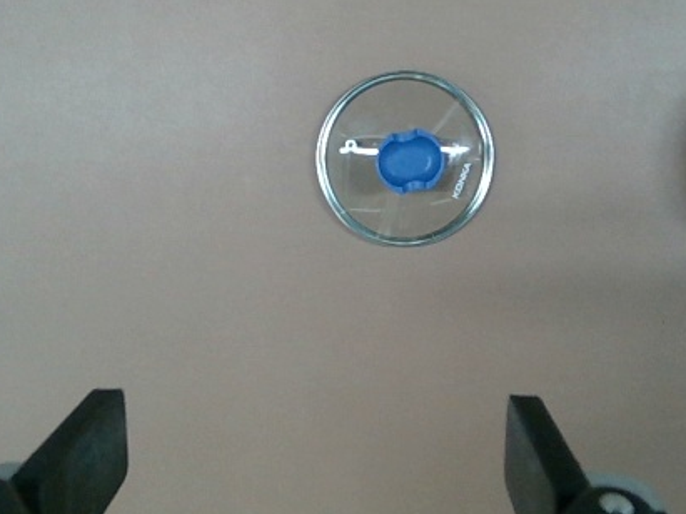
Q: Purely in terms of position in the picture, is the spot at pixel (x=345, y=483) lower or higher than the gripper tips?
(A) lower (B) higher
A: A
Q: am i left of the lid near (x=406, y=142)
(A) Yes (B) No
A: A
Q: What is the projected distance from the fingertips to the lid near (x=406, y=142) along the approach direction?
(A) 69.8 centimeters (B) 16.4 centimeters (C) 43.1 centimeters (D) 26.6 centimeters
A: C
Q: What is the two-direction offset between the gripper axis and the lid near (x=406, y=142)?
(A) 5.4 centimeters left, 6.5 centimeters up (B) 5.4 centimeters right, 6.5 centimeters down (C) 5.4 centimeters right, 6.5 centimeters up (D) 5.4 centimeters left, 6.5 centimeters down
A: C
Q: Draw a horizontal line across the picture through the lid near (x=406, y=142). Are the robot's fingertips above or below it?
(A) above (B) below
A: B
